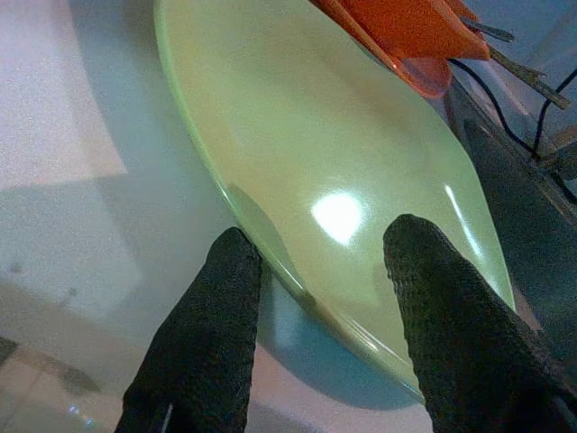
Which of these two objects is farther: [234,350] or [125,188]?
[125,188]

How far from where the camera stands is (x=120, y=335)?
87 mm

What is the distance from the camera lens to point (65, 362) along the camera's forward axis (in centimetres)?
8.4

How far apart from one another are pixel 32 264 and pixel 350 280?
0.098 meters

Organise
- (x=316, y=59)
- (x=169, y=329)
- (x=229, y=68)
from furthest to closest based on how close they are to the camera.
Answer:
(x=316, y=59) > (x=229, y=68) > (x=169, y=329)

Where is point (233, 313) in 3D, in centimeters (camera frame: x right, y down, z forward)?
(-1.1, 1.9, 7.1)

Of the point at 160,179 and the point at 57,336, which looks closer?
the point at 57,336

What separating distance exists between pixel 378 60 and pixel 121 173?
203mm

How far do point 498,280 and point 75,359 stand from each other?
0.707 ft

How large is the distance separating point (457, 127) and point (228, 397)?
1.309 feet

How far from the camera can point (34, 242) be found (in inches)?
3.29

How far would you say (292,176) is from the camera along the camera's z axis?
5.72 inches

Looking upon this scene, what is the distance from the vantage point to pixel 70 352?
0.084m

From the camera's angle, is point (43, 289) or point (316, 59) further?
point (316, 59)

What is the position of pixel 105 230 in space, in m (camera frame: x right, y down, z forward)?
(-0.049, 0.003, 0.095)

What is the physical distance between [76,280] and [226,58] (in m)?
0.100

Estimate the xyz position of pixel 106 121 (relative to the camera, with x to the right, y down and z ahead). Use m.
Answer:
(-0.056, -0.029, 0.109)

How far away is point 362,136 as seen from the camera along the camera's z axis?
20.0 cm

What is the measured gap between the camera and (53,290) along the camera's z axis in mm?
83

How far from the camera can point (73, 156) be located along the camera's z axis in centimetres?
9.8

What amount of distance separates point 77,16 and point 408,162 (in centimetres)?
17.9

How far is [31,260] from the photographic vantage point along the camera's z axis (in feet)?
0.268

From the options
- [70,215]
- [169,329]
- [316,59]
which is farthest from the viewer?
[316,59]
